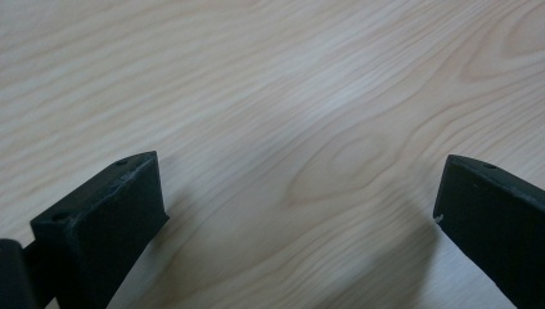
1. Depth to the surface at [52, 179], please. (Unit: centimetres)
10.7cm.
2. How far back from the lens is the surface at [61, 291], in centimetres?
5.8cm.
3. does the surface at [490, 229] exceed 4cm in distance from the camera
Yes.
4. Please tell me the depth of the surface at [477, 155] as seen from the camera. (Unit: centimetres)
11.7cm.
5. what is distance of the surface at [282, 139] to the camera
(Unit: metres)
0.114m.
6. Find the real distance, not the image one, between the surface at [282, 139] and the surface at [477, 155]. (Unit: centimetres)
8.3cm.
